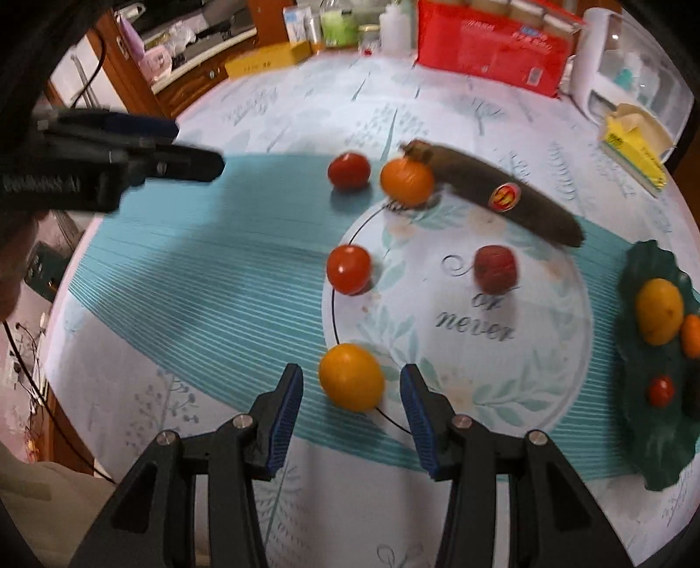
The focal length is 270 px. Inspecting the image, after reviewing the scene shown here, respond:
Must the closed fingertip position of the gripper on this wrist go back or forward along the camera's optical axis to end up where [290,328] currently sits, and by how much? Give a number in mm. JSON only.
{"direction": "forward", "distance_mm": 36}

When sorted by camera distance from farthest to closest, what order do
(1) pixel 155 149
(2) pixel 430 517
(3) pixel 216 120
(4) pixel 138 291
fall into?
(3) pixel 216 120 > (4) pixel 138 291 > (2) pixel 430 517 > (1) pixel 155 149

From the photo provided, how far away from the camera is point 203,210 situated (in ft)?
0.729

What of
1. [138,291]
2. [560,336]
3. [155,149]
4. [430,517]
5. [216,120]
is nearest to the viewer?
[155,149]

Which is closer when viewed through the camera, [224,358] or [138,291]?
[224,358]

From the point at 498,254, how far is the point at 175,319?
0.772 ft

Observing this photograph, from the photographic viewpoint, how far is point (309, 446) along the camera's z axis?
0.136 metres

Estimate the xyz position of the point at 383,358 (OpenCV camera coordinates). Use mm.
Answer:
(19, 33, 153)

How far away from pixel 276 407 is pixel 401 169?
0.160 m

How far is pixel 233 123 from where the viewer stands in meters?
0.293

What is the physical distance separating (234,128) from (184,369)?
0.314 metres

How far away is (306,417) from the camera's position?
143 millimetres

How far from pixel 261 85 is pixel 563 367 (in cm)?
58.0

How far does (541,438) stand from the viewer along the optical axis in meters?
0.060

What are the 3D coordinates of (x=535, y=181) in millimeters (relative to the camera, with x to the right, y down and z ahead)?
(181, -116, 197)

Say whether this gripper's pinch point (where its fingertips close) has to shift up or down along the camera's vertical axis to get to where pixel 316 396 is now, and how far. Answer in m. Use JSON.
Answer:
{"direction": "down", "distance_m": 0.019}

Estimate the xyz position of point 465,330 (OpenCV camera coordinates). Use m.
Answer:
(0.070, 0.019, 0.153)

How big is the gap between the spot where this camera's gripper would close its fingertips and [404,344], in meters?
0.041

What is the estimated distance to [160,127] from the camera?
118mm

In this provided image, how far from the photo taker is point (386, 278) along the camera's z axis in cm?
17.2

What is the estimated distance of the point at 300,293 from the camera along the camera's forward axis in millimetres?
175

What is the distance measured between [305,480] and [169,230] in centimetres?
25.5

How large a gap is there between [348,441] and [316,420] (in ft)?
0.072

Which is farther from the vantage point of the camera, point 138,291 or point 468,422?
point 138,291

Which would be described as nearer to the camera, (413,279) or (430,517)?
(430,517)

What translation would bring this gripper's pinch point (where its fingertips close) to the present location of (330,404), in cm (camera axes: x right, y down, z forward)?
(-1.3, 2.3, 1.6)

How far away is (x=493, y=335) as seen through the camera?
14.9cm
